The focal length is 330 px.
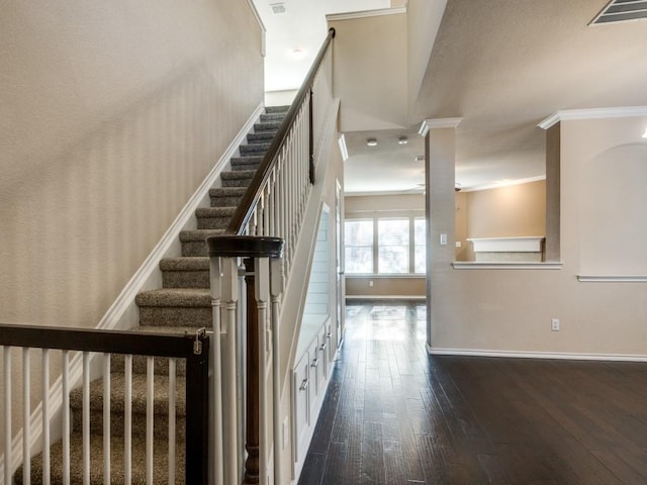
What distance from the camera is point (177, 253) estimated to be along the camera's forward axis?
2.45 meters

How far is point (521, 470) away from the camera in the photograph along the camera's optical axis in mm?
1906

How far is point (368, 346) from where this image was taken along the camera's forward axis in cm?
432

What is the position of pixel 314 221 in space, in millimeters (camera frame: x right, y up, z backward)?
(-61, 148, -2369)

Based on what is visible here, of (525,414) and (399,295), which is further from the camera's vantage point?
(399,295)

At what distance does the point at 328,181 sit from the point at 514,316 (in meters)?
2.67

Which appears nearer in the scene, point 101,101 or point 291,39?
point 101,101

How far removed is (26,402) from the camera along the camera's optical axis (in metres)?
1.07

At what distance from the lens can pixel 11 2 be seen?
1369 mm

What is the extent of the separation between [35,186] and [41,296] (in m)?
0.49

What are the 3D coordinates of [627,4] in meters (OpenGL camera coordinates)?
(1.77, 1.39, -1.93)

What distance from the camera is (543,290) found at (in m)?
3.74

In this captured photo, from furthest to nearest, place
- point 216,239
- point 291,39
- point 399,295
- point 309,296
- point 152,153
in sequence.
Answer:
point 399,295
point 291,39
point 309,296
point 152,153
point 216,239

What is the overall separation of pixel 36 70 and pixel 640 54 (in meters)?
3.82

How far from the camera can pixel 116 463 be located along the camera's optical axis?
128 cm

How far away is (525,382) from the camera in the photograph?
3.11 m

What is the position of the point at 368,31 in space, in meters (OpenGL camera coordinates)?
(0.53, 2.48, -3.90)

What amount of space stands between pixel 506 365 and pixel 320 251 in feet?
7.71

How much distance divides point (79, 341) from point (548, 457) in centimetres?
255

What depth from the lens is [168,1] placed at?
2430mm

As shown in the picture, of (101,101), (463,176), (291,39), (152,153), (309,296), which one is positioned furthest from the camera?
(463,176)

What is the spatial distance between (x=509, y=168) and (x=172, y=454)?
21.7 ft
